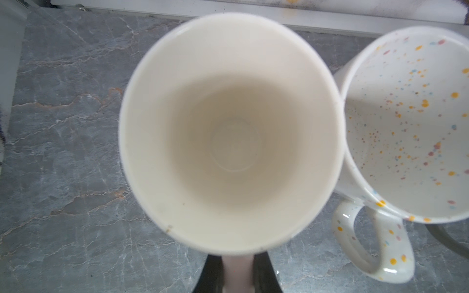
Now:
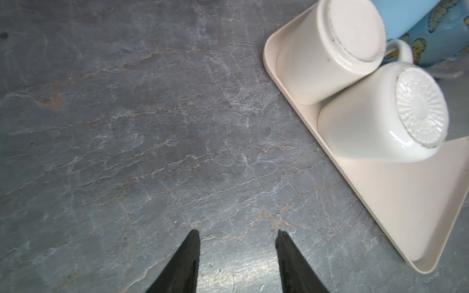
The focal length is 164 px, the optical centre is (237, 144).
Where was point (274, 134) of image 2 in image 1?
out of view
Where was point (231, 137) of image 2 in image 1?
out of view
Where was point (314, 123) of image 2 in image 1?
out of view
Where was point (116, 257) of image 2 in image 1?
out of view
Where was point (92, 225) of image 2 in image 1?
out of view
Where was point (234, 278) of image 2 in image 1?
out of view
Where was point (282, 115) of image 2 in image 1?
out of view
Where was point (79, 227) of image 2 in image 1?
out of view
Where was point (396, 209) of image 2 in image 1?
out of view
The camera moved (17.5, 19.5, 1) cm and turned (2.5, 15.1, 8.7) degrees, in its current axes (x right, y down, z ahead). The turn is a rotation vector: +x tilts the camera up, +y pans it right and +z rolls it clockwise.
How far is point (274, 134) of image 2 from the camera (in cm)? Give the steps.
Match in image 1: out of view, so can't triangulate
Estimated depth: about 20.5 cm
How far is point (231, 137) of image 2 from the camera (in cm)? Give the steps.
Match in image 1: out of view, so can't triangulate
Estimated depth: about 18.9 cm
